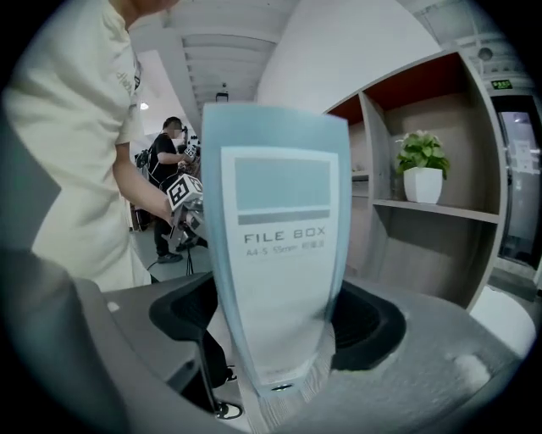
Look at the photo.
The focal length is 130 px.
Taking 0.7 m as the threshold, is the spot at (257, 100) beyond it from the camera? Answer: yes
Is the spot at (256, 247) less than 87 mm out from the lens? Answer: yes
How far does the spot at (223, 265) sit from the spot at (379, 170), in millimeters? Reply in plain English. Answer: The distance from the spot at (379, 170) to the spot at (223, 265) is 356 mm.
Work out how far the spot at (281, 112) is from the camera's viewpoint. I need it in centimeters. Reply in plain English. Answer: The spot at (281, 112) sits 4.1 cm from the camera.
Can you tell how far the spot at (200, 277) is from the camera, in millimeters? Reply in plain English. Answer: Along the camera's viewing axis, the spot at (200, 277) is 71 mm out.
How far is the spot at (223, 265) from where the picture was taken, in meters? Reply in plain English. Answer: The camera is separated from the spot at (223, 265) by 0.044 m.
